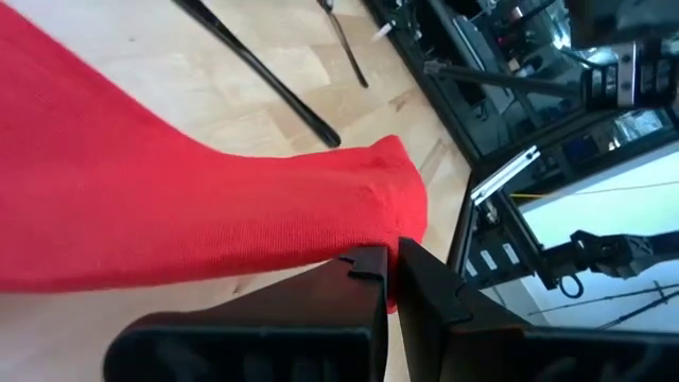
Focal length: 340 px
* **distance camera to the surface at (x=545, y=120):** 57.6 cm
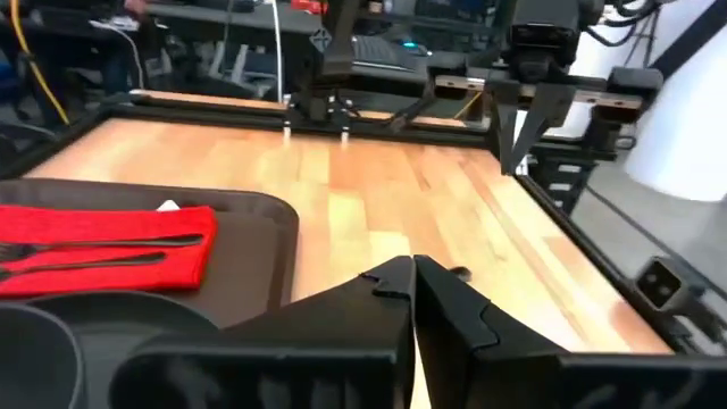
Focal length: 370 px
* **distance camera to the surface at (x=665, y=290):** 38.0 cm
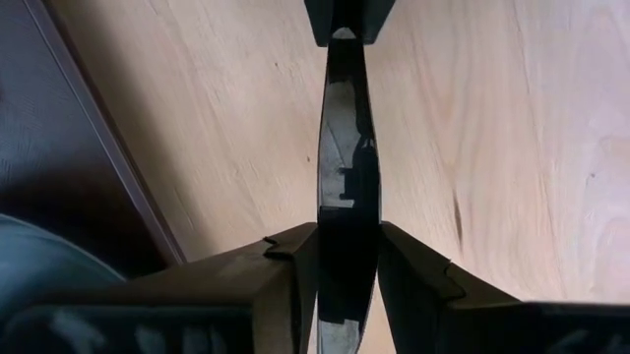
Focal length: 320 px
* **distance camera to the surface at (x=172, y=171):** 17.5 cm
